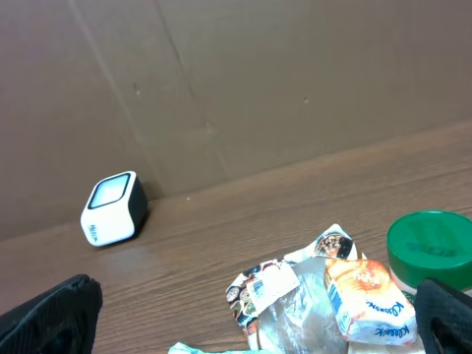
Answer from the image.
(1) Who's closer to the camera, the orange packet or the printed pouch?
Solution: The orange packet.
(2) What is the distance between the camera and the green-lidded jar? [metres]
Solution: 0.222 meters.
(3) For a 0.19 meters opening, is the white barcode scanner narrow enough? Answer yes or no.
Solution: Yes.
